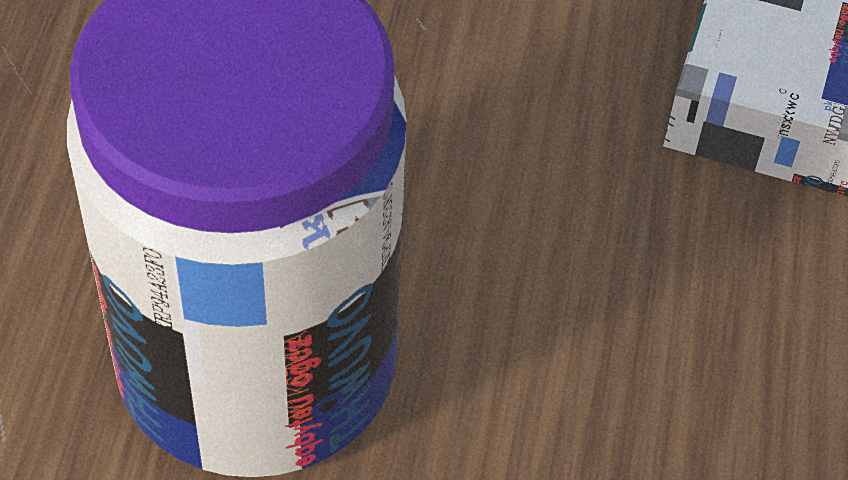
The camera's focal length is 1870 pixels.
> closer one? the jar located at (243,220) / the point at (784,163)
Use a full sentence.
In the depth comparison of the jar located at (243,220) and the point at (784,163), the closer one is the jar located at (243,220).
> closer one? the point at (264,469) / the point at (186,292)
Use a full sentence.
In the depth comparison of the point at (264,469) and the point at (186,292), the closer one is the point at (186,292).
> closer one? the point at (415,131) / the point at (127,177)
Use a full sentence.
In the depth comparison of the point at (415,131) and the point at (127,177), the closer one is the point at (127,177).
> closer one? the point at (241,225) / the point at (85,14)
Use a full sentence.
In the depth comparison of the point at (241,225) and the point at (85,14), the closer one is the point at (241,225).
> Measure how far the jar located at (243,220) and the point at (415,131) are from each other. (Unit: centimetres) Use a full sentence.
Measured in 3D, the distance from the jar located at (243,220) to the point at (415,131) is 16.3 centimetres.
